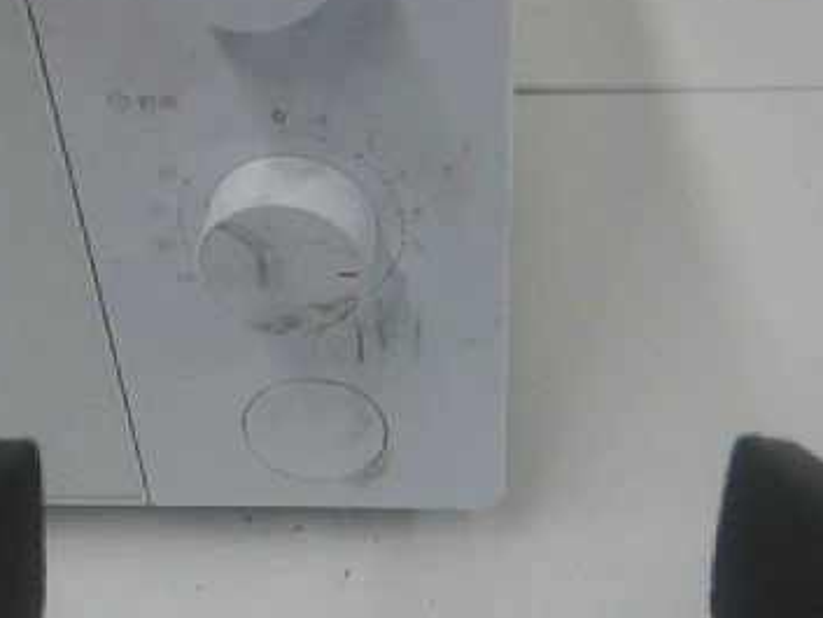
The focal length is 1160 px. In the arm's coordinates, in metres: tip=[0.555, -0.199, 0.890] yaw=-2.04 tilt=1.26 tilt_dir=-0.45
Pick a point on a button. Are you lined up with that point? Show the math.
Button: at (315, 430)
Where the gripper would land, going straight down: below the image
Error right in the image ~ -0.018 m
Error up in the image ~ 0.118 m
Image right, in the arm's axes = (cos(yaw), sin(yaw)) = (cos(-2.04), sin(-2.04)) = (-0.452, -0.892)
Image up, in the arm's axes = (-sin(yaw), cos(yaw)) = (0.892, -0.452)
Move = error right * image right + error up * image up = -0.018 * (-0.452, -0.892) + 0.118 * (0.892, -0.452) = (0.113, -0.037) m
New position = tip + move = (0.555, -0.199) + (0.113, -0.037) = (0.668, -0.236) m
Length of the move = sqrt(0.113**2 + (-0.037)**2) = 0.119 m
Lined up (within 0.02 m)? 0.119 >= 0.02, so no
